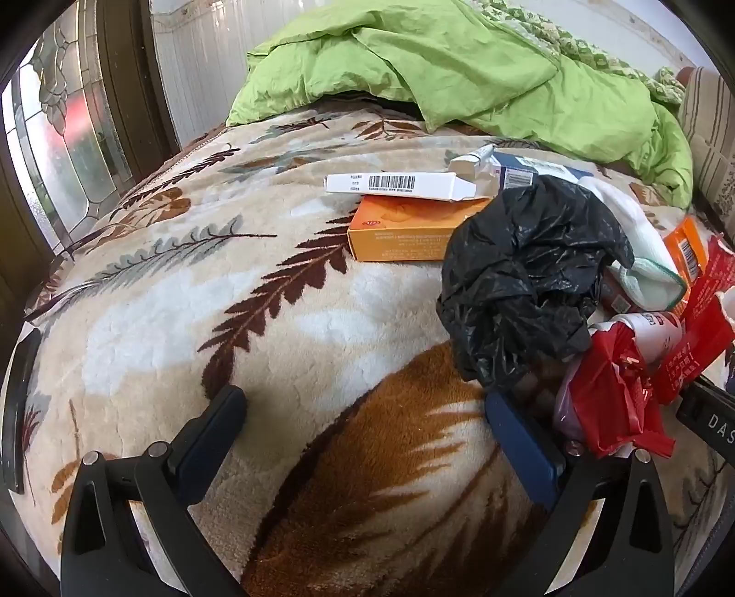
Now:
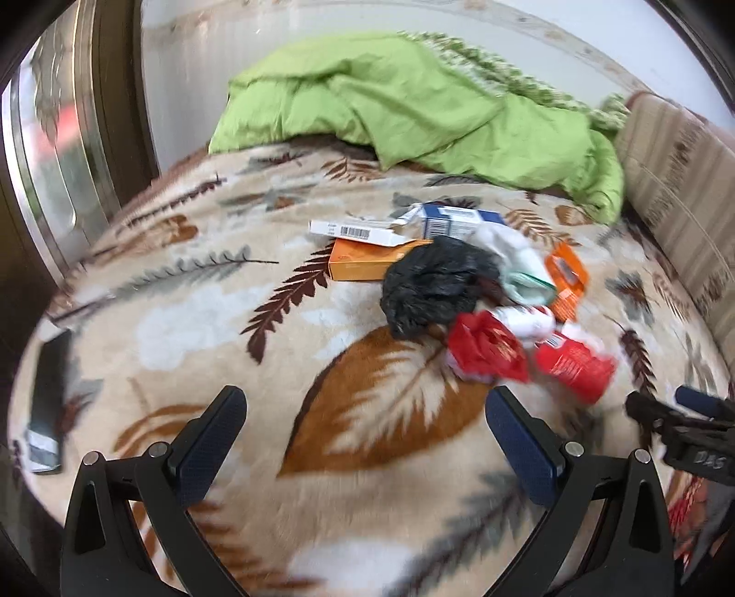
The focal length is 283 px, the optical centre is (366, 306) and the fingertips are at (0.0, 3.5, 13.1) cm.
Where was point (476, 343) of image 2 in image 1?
[630, 399]
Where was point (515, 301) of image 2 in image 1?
[636, 303]
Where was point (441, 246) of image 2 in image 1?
[557, 192]
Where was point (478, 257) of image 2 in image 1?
[612, 223]
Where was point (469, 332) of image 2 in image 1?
[618, 376]
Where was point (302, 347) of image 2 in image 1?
[288, 383]
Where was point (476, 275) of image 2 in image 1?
[610, 255]
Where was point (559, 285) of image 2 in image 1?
[684, 280]
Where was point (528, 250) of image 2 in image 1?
[647, 225]
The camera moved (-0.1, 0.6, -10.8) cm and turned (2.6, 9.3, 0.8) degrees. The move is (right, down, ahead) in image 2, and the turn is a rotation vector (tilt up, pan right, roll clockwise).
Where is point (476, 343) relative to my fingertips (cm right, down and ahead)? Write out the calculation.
In image 1: (630, 399)
Lens distortion: too large to triangulate
Estimated depth: about 17.3 cm
Right of the camera: about 7.1 cm
Down from the camera: about 2.4 cm
From the fingertips = (right, down, depth) - fingertips = (7.1, 2.4, 17.3) - (0.0, 3.5, 13.1) = (7.1, -1.1, 4.2) cm
Between the fingers? no
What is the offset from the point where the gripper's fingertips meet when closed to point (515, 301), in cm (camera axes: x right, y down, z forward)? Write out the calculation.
In image 1: (636, 303)
Lens distortion: too large to triangulate
Estimated depth: about 24.3 cm
Right of the camera: about 14.2 cm
Down from the camera: about -0.5 cm
From the fingertips = (right, down, depth) - fingertips = (14.2, -0.5, 24.3) - (0.0, 3.5, 13.1) = (14.2, -4.0, 11.2) cm
Between the fingers? no
